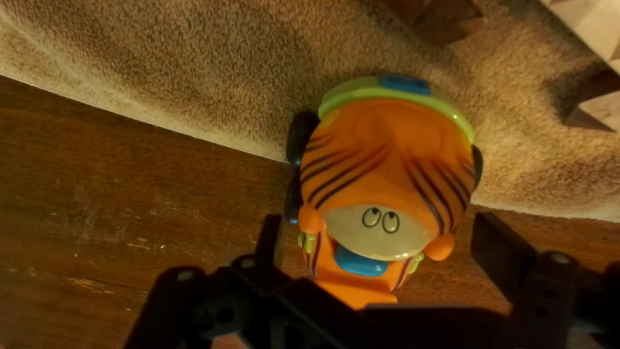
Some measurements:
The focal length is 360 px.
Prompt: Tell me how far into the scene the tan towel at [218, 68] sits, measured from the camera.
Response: The tan towel at [218, 68] appears at a camera distance of 18.3 centimeters.

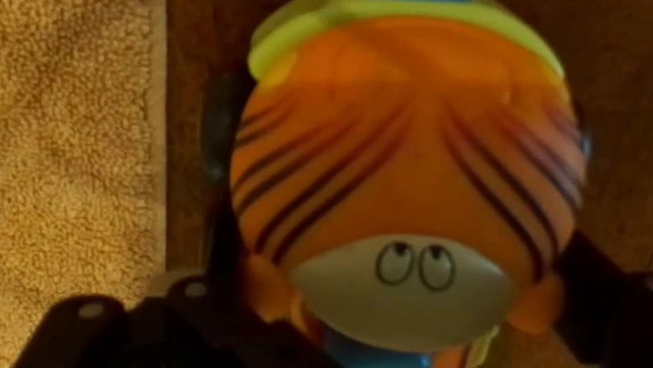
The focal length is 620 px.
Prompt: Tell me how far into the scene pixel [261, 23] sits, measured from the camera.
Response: Pixel [261, 23] appears at a camera distance of 16.0 centimeters.

